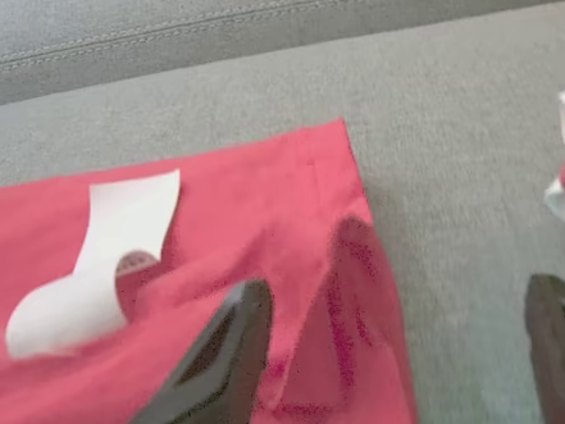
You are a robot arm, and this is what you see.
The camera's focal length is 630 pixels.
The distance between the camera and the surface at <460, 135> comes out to 21.3 cm.
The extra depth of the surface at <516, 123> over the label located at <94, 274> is 6.2 cm.
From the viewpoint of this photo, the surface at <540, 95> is 22.2 cm away.
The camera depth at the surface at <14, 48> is 49.7 cm.
